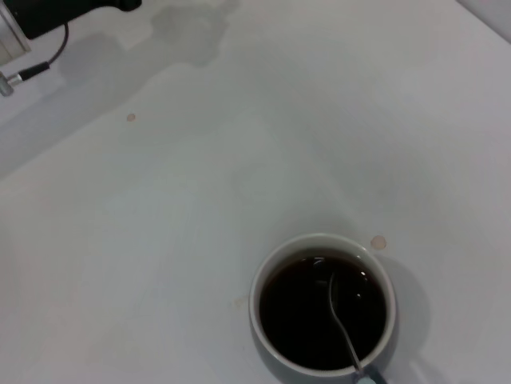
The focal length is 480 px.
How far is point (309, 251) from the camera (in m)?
0.303
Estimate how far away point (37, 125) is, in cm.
46.1
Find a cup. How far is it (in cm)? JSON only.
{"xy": [257, 297], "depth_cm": 29.0}
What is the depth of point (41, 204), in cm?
42.2
